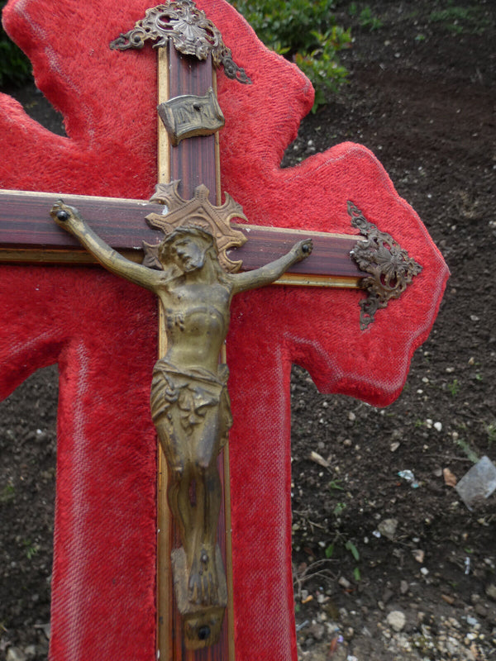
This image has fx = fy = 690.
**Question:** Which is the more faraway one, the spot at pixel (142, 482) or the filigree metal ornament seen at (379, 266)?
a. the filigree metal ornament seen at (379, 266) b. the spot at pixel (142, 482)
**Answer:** a

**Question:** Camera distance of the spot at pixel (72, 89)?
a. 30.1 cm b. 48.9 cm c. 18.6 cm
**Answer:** a

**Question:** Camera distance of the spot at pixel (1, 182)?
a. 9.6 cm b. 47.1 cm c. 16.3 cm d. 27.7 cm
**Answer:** d

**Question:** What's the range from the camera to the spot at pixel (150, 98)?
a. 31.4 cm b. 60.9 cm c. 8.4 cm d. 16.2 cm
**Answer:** a

